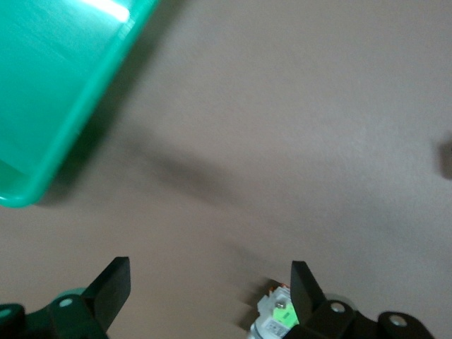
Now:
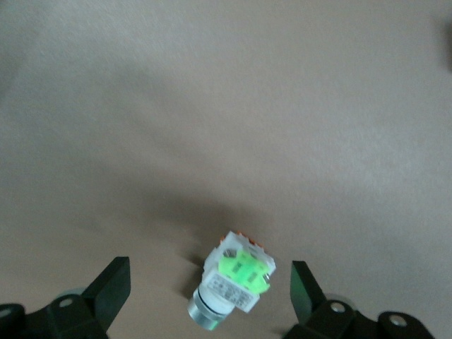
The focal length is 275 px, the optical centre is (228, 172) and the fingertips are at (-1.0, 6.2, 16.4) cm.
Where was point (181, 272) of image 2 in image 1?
[238, 310]
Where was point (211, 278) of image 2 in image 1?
[268, 323]
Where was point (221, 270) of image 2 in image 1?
[275, 317]
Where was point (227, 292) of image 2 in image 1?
[278, 331]
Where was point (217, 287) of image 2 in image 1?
[271, 328]
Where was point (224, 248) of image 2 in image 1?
[276, 300]
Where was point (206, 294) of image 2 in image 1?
[263, 332]
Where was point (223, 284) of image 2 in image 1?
[276, 326]
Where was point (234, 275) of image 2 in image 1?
[283, 320]
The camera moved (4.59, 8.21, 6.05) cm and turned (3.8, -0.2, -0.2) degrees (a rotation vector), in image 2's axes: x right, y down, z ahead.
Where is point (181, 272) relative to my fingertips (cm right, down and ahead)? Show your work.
Match in image 1: (238, 310)
Lens distortion: small
With the camera's turn undone = (238, 310) rotated by (-3.8, 0.2, 0.2) degrees = (239, 334)
Shift in y = 334 − 272 = 62 px
Pixels from centre = 334 − 172 = 162 px
Depth = (focal length × move down − pixels from centre × move ahead) / shift = (275 × 8.21 − 162 × 6.05) / 62 = (2257.75 − 980.1) / 62 = 1277.65 / 62 = 20.6 cm
Right of the camera = (x − centre x) × depth / focal length = (181 − 228) × 20.6 / 275 = -3.5 cm
Down from the camera = (y − centre y) × depth / focal length = (272 − 172) × 20.6 / 275 = 7.5 cm
Offset = (right, down, depth) − fingertips = (-3.5, 7.5, 20.6) − (-1.0, 6.2, 16.4) = (-2.5, 1.3, 4.2) cm
If I closed now, would that point be between the fingertips? no
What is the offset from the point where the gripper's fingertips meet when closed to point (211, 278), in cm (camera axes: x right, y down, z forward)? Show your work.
Match in image 1: (268, 323)
Lens distortion: small
With the camera's turn undone = (268, 323) rotated by (-3.8, 0.2, 0.2) degrees = (270, 348)
Shift in y = 348 − 278 = 70 px
Pixels from centre = 348 − 172 = 176 px
Depth = (focal length × move down − pixels from centre × move ahead) / shift = (275 × 8.21 − 176 × 6.05) / 70 = (2257.75 − 1064.8) / 70 = 1192.95 / 70 = 17.0 cm
Right of the camera = (x − centre x) × depth / focal length = (211 − 228) × 17.0 / 275 = -1.1 cm
Down from the camera = (y − centre y) × depth / focal length = (278 − 172) × 17.0 / 275 = 6.6 cm
Offset = (right, down, depth) − fingertips = (-1.1, 6.6, 17.0) − (-1.0, 6.2, 16.4) = (-0.1, 0.4, 0.6) cm
If I closed now, would that point be between the fingertips? maybe
